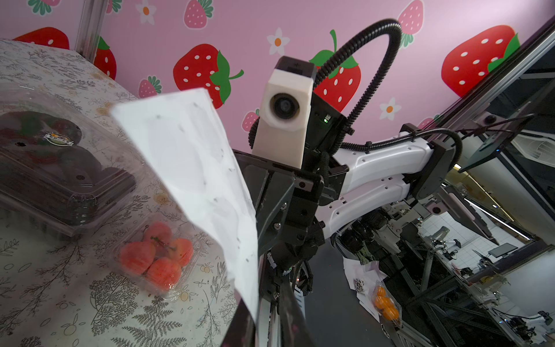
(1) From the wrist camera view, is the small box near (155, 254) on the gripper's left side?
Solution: yes
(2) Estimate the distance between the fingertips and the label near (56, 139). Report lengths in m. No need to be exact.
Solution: ~0.32 m
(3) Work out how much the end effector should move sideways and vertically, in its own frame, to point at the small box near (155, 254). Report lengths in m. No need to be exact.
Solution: left by 0.16 m and down by 0.11 m
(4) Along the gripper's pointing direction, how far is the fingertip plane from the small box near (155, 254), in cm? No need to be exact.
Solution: ~13 cm
